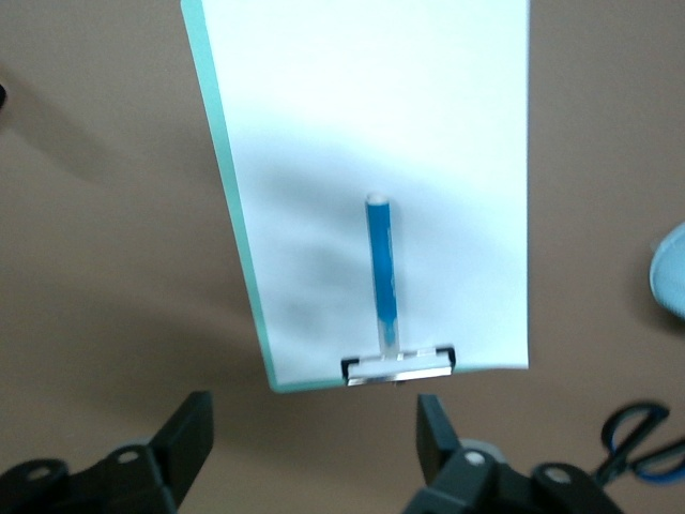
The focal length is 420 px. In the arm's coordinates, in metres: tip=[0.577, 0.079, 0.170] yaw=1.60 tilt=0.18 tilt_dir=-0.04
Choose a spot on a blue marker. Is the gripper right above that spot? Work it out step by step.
Blue marker: pixel (377, 202)
Spot straight below the gripper: (331, 270)
Offset right in the picture ≈ 0.036 m
Offset up in the picture ≈ 0.054 m
Picture right, in the arm's axes = (cos(yaw), sin(yaw)) = (cos(1.60), sin(1.60)) = (-0.029, 1.000)
Picture up, in the arm's axes = (-sin(yaw), cos(yaw)) = (-1.000, -0.029)
Move = offset right × picture right + offset up × picture up = 0.036 × (-0.029, 1.000) + 0.054 × (-1.000, -0.029) = (-0.055, 0.034) m
New position = tip + move = (0.577, 0.079) + (-0.055, 0.034) = (0.522, 0.113) m
Length of the move = √((-0.055)² + 0.034²) = 0.065 m
Lined up (within 0.02 m)? 0.065 ≥ 0.02, so no
